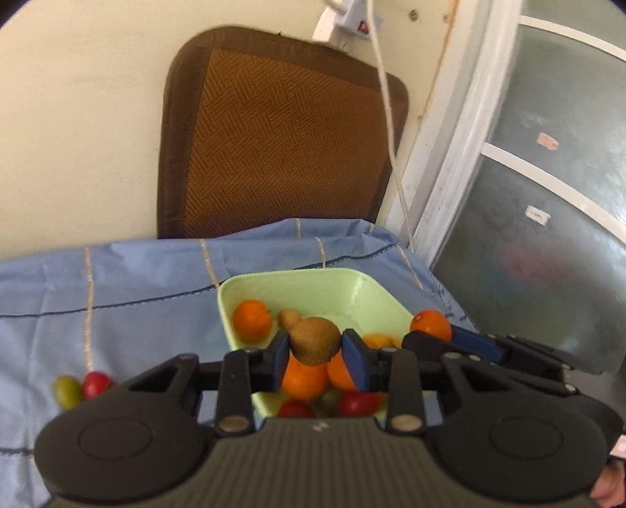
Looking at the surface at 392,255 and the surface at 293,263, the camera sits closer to the surface at 293,263.
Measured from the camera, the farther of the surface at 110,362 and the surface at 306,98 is the surface at 306,98.
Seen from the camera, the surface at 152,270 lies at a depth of 0.31 m.
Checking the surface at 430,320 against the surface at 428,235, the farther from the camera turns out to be the surface at 428,235.
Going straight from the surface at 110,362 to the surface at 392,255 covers 0.42 m.
